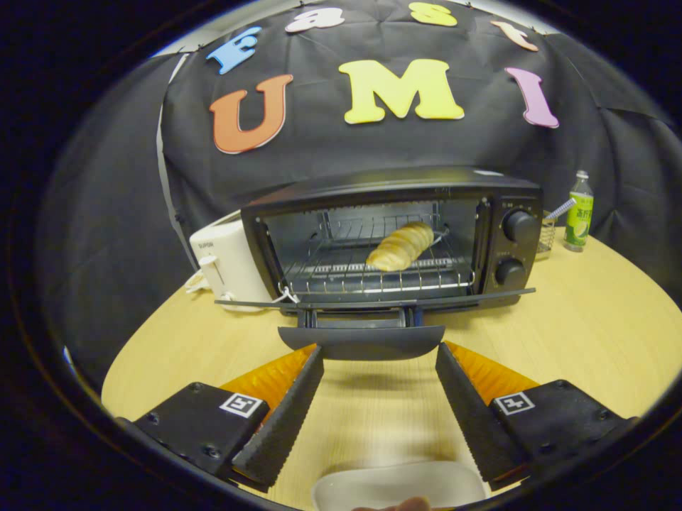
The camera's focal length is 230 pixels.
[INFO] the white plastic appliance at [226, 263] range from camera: 30.5 cm
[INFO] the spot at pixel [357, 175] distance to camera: 32.9 cm
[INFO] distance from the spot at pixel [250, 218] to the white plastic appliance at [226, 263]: 10.6 cm
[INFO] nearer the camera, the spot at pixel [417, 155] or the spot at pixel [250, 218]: the spot at pixel [250, 218]
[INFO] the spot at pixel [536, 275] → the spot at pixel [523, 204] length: 21.2 cm
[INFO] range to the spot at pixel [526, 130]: 42.3 cm
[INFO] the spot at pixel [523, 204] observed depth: 16.8 cm
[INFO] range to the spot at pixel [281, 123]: 55.1 cm
